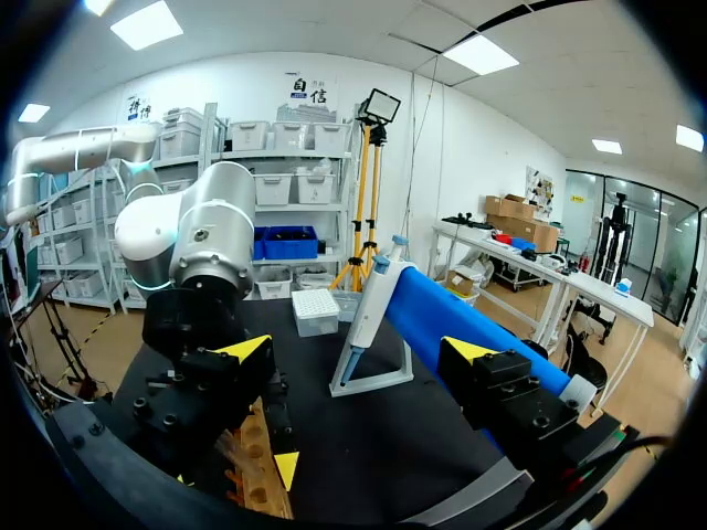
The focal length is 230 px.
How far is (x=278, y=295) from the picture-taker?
182.3 centimetres

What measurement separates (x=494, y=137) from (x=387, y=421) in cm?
371.7

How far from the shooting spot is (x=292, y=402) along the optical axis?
344 mm

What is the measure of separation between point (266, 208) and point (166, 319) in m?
1.660

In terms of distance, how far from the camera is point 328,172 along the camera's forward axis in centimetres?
158.2

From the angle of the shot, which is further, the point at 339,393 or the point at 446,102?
the point at 446,102

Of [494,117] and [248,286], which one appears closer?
[248,286]

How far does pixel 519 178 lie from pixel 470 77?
1991 millimetres

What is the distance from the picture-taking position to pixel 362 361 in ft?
1.531

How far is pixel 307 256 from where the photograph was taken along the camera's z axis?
1790mm

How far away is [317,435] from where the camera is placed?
0.283 m

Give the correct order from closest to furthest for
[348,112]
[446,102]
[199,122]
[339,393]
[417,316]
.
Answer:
[417,316], [339,393], [199,122], [348,112], [446,102]

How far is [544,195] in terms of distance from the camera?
3326 millimetres

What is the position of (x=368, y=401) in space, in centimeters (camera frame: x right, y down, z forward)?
(1.8, 25.7, 36.1)

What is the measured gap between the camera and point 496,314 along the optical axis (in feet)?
6.865

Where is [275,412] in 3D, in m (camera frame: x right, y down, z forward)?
(-0.064, 0.120, 0.144)

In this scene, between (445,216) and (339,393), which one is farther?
(445,216)

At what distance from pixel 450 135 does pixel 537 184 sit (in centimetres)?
225.9

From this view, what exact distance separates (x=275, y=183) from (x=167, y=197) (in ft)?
4.643

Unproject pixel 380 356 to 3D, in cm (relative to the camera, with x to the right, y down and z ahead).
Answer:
(5.0, 21.9, 48.7)

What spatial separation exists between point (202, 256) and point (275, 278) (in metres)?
2.037

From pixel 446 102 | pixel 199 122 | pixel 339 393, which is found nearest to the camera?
pixel 339 393

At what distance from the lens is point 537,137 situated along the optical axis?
2972mm
